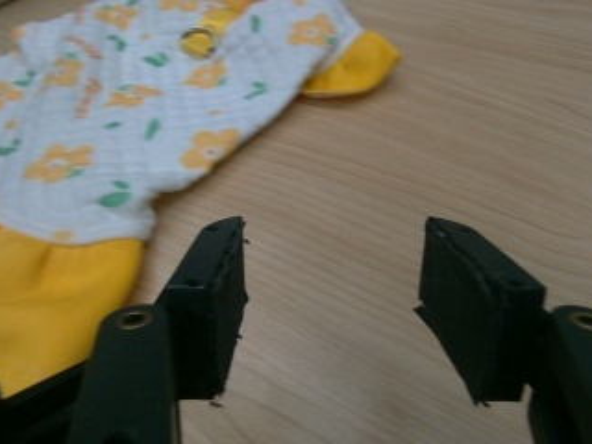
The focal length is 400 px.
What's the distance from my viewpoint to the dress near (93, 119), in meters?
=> It's about 0.212 m away.
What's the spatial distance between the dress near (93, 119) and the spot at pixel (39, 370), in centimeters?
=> The distance is about 13.7 cm.
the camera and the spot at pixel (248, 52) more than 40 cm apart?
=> No.
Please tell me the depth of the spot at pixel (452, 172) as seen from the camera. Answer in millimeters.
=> That's 192 mm.
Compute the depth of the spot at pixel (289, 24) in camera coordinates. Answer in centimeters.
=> 24.6 cm from the camera.
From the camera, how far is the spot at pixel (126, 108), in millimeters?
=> Approximately 218 mm.
